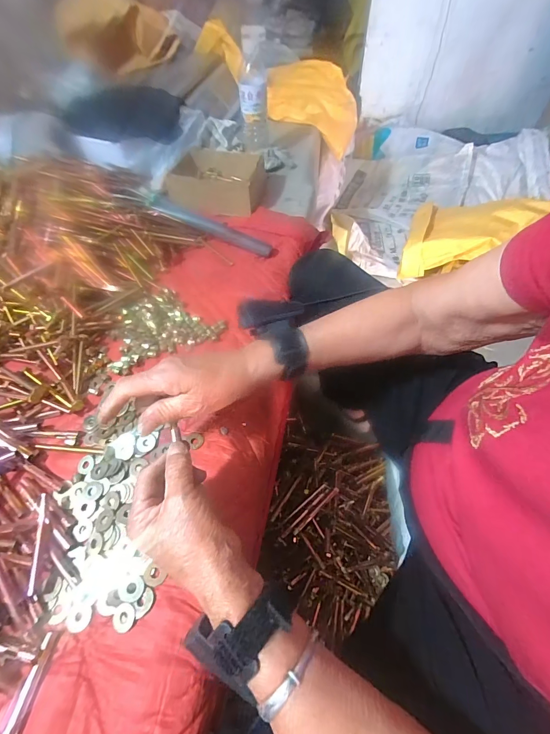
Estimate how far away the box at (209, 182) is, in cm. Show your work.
Endpoints: (164, 178), (266, 187)
Real span ≈ 22.0 cm
Span in pixels = sqrt((266 - 164)^2 + (187 - 178)^2) = 102 px
Focal length ≈ 330 px
Distance = focal length * real span / span in pixels = 330 * 22.0 / 102 = 71.2 cm
